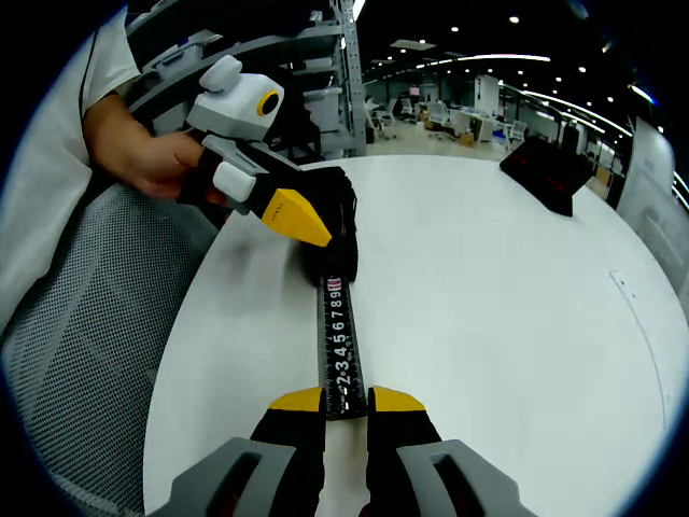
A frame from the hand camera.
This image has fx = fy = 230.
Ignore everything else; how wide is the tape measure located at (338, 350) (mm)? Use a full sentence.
Width-wise, the tape measure located at (338, 350) comes in at 25 millimeters.
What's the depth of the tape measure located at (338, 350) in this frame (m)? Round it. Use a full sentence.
The distance from the camera to the tape measure located at (338, 350) is 0.14 meters.
